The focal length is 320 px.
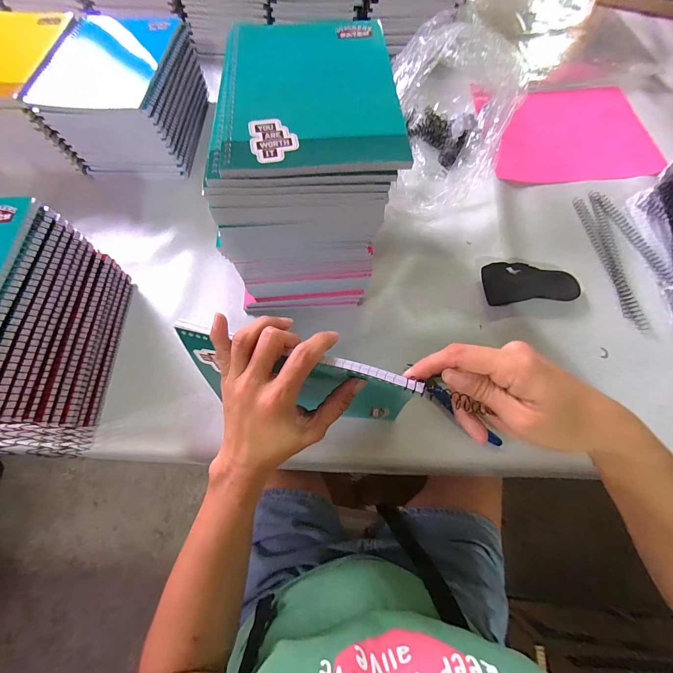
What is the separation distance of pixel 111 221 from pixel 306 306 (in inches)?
12.73

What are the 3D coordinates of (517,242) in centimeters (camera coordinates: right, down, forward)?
(25.5, -13.2, 45.1)

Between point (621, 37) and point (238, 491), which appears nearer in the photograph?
point (238, 491)

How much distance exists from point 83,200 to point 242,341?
1.525 ft

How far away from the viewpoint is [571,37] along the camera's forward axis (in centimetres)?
69.7

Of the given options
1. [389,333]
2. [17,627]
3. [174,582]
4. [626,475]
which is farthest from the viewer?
[17,627]

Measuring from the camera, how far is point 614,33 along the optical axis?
0.61 metres

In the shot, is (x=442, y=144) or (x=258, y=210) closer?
(x=258, y=210)

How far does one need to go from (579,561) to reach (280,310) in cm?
111.5

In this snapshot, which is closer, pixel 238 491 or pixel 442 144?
pixel 238 491

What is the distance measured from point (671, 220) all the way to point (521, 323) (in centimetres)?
26.8

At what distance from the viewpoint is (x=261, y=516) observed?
0.47 m

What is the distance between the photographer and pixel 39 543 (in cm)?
96.9

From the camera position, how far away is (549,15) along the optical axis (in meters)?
0.69

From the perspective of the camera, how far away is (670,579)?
0.24 meters

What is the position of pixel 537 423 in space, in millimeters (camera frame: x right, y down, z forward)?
(124, 53, 198)

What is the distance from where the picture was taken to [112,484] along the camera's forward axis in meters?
1.02

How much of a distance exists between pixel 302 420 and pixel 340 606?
0.823 feet

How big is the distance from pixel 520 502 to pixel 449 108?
113.2 centimetres

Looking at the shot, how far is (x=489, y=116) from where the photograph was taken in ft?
1.31

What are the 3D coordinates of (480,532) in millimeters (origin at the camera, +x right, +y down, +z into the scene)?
(219, 297, 486)

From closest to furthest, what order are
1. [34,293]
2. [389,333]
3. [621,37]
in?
[34,293] → [389,333] → [621,37]

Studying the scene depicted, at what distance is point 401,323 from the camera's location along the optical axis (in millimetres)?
409
